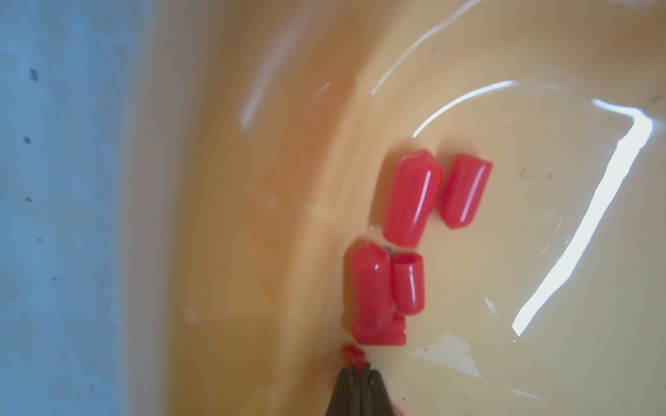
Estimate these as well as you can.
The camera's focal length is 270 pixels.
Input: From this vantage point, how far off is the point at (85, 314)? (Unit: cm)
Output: 11.8 centimetres, roughly.
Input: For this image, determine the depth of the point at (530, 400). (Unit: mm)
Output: I'd estimate 91 millimetres.
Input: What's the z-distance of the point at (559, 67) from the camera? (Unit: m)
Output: Roughly 0.071 metres.
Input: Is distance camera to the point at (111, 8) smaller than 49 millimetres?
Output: no
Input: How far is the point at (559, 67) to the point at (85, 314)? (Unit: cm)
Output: About 18.8 centimetres apart.
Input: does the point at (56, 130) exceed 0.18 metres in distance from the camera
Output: no
